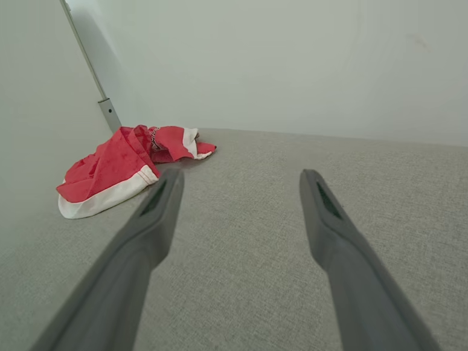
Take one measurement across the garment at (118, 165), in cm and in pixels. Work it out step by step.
Real size ≈ 20.8 cm
Endpoints: (58, 198), (189, 128)
Size in the image = √((189 − 58)² + (198 − 128)²) = 149 px
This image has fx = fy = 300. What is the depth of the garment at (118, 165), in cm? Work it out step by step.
Distance = focal length × real size ÷ size in the image = 300 × 20.8 ÷ 149 = 41.9 cm
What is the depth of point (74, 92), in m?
1.014
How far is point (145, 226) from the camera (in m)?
0.084
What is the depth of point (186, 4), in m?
0.805
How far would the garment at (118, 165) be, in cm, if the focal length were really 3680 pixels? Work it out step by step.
Distance = focal length × real size ÷ size in the image = 3680 × 20.8 ÷ 149 = 513.7 cm
